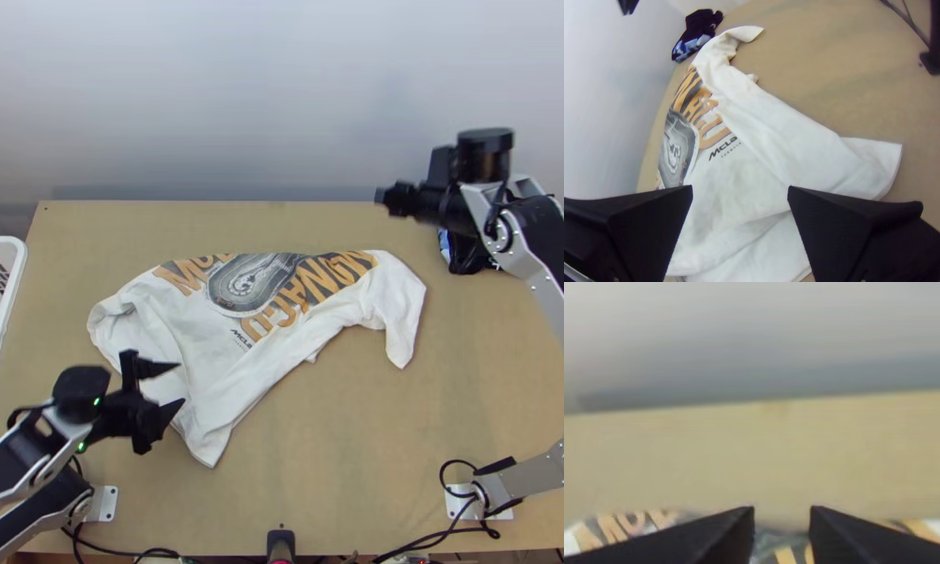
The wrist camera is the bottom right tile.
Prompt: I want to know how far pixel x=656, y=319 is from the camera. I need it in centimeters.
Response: That's 64.5 centimeters.

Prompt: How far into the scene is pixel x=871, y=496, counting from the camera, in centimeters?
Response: 39.9 centimeters, roughly.

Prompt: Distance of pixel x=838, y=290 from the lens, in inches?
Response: I'd estimate 19.5 inches.

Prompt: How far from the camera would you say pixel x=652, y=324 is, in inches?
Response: Roughly 25.9 inches.

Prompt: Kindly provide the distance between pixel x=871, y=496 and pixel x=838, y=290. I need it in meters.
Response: It's about 0.269 meters.

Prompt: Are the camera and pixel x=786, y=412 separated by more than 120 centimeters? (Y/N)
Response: N

